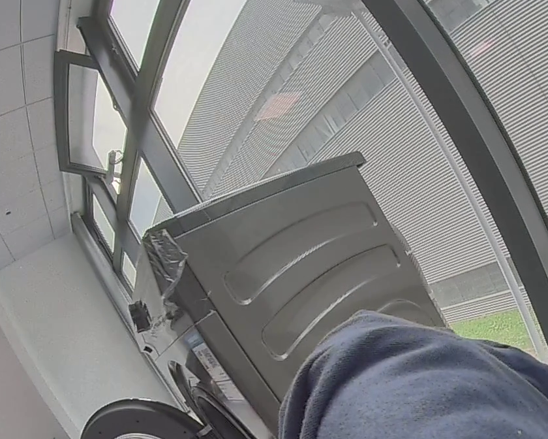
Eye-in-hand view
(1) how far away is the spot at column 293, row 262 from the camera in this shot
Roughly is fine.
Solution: around 46 cm
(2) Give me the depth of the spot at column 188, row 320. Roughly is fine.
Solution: around 39 cm
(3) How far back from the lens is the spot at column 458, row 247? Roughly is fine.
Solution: around 89 cm
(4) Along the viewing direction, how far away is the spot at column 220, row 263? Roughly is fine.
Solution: around 42 cm
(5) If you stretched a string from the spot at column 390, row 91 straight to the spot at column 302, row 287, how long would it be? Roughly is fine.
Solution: around 71 cm
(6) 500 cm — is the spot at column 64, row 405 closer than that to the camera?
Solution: yes
